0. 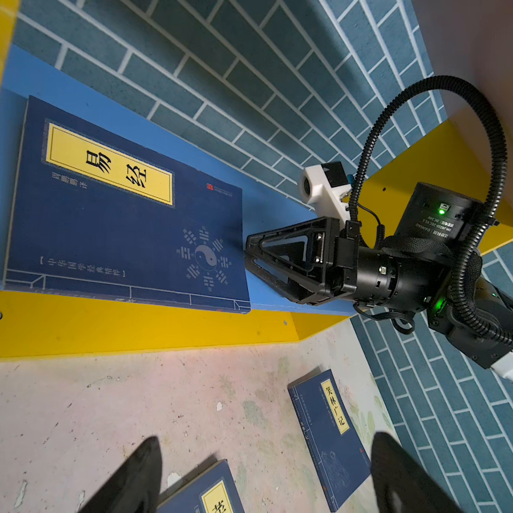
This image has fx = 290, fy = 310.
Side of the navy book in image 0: left.
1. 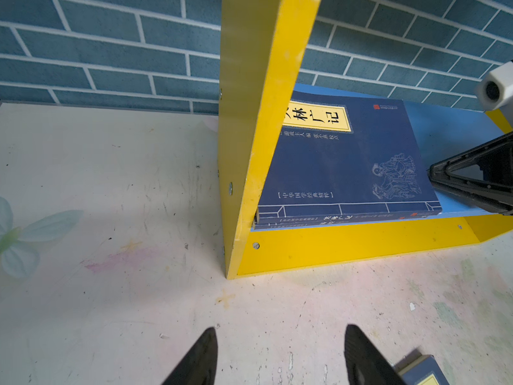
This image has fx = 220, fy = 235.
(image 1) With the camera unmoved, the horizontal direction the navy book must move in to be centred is left.
